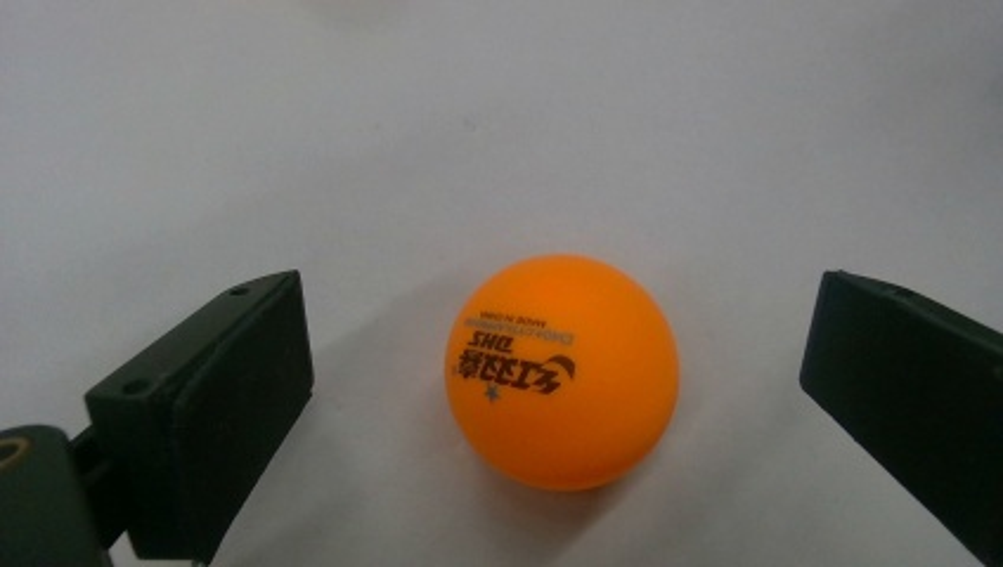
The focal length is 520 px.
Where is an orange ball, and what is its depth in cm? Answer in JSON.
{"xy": [561, 360], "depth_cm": 7.2}
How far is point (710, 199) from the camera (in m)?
0.14
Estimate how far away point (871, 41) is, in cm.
19.4
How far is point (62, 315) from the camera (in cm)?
10.2
